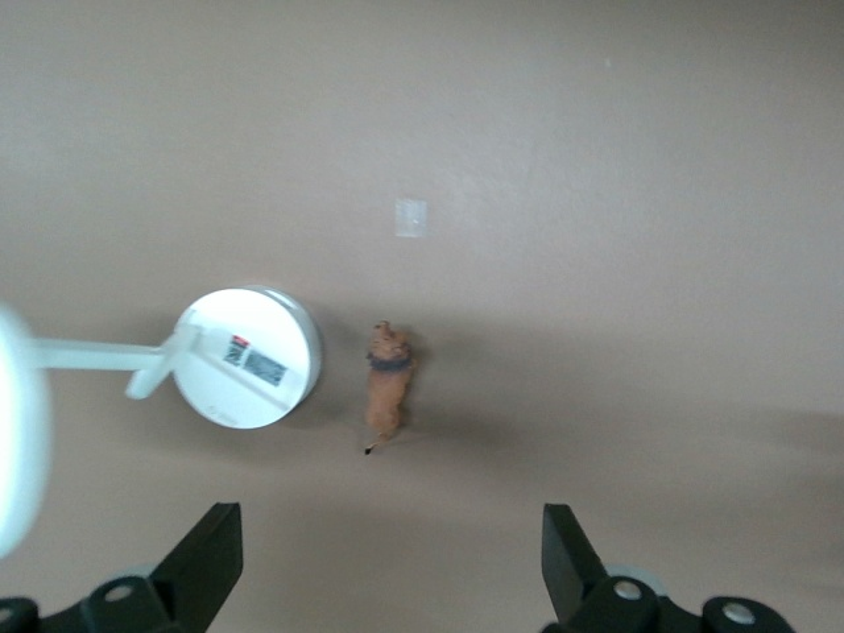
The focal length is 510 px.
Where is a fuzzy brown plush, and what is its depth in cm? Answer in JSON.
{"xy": [391, 361], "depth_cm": 36.9}
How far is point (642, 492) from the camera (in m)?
0.439
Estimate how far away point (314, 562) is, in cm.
47.6
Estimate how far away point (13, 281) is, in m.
0.461
